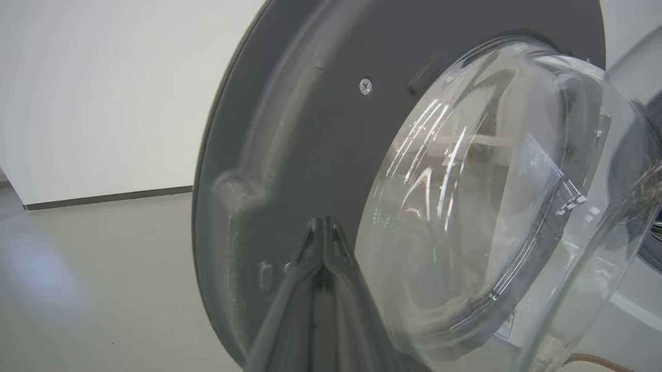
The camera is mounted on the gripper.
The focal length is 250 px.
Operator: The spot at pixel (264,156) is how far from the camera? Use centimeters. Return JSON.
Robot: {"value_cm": 10.9}
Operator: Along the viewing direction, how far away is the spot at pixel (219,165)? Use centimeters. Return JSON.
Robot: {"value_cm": 10.6}
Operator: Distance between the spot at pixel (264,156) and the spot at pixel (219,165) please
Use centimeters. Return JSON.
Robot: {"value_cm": 1.9}
